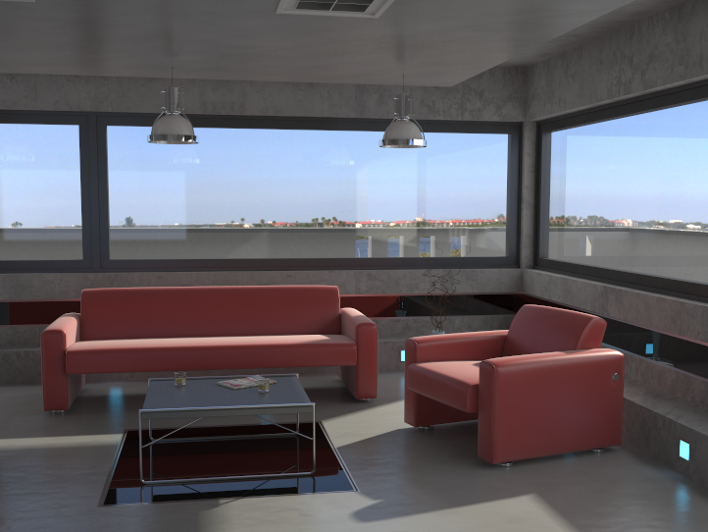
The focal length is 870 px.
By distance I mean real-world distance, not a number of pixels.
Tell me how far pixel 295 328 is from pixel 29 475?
2.93 meters

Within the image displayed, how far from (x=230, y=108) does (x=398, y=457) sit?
414 cm

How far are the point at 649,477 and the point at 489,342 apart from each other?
5.31 ft

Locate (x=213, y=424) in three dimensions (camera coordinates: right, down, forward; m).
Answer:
(-1.04, 1.17, 6.39)

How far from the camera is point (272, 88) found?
837 centimetres

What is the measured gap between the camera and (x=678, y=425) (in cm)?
525

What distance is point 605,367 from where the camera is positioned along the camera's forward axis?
219 inches

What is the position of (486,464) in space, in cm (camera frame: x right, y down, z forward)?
(83, 124, 538)

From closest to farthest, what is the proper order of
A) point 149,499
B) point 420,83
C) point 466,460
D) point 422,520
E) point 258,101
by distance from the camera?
point 422,520 → point 149,499 → point 466,460 → point 420,83 → point 258,101

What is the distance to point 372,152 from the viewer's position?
872cm

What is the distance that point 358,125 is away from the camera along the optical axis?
862 centimetres

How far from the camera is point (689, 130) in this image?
6168 mm

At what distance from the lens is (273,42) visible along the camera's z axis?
18.5ft

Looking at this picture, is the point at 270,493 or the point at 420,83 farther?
the point at 420,83

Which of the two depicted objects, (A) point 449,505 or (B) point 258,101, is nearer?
(A) point 449,505

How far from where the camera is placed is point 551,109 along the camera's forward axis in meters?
8.16

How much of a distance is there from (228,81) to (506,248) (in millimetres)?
3257

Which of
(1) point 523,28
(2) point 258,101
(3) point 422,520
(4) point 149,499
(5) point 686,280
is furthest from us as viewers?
(2) point 258,101

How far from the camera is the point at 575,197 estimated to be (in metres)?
8.08

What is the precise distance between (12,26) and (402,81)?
3250mm

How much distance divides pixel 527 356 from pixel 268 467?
5.73 feet

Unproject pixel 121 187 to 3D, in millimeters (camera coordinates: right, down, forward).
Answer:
(-2209, -737, 8337)

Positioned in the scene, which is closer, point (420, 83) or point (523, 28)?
point (523, 28)
